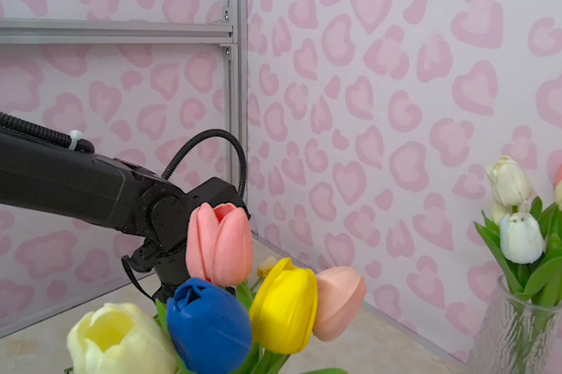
1. From what you can see, is the blue tulip at x=210, y=323 narrow enough to fit between fingers opened to 2 cm?
No
2. With fingers that open to 7 cm, is the yellow tulip at x=284, y=306 too wide for the gripper to close around it?
No
